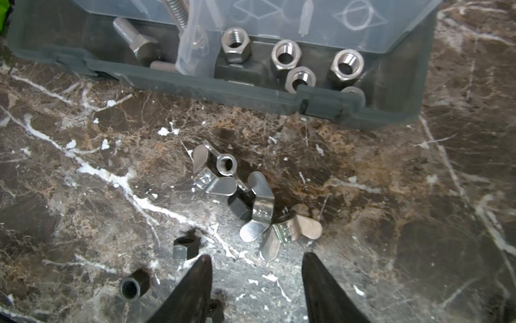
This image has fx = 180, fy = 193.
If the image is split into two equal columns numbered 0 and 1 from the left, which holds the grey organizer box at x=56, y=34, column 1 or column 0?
column 0
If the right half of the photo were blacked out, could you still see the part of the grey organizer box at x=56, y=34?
yes
